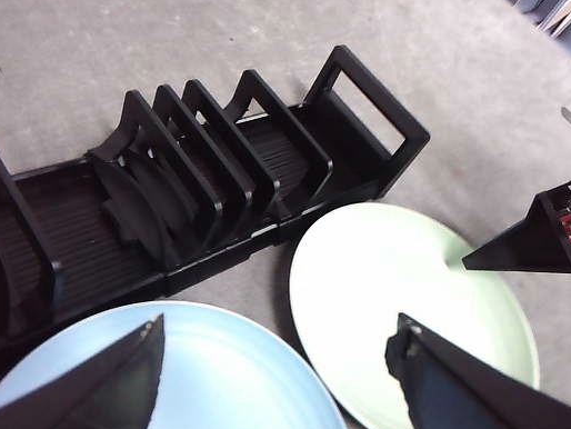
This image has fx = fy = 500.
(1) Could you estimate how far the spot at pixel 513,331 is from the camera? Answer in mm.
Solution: Close to 412 mm.
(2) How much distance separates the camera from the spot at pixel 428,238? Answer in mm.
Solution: The spot at pixel 428,238 sits about 451 mm away.
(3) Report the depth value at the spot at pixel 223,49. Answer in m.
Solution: 0.533 m.
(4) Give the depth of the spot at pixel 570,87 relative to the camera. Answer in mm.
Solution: It's roughly 765 mm from the lens.
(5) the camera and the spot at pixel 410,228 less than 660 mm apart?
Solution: Yes
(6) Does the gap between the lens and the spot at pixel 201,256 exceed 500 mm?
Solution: No
